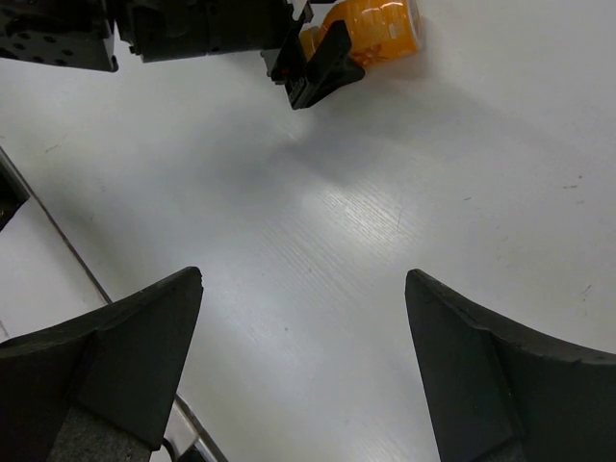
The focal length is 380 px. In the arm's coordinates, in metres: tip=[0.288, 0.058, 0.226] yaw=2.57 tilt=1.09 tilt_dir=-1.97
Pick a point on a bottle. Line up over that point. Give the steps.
Bottle: at (386, 33)
Where the gripper would land: (383, 291)
Error right in the picture ~ 0.019 m
Error up in the picture ~ 0.223 m
Picture right, in the arm's axes = (cos(yaw), sin(yaw)) = (cos(2.57), sin(2.57)) = (-0.841, 0.541)
Picture up, in the arm's axes = (-sin(yaw), cos(yaw)) = (-0.541, -0.841)
Move = error right * picture right + error up * picture up = 0.019 * (-0.841, 0.541) + 0.223 * (-0.541, -0.841) = (-0.137, -0.177) m
Target = tip + move = (0.288, 0.058) + (-0.137, -0.177) = (0.151, -0.119) m
Distance to move = sqrt((-0.137)**2 + (-0.177)**2) = 0.224 m
Lined up before the move (within 0.02 m)? 0.224 >= 0.02, so no
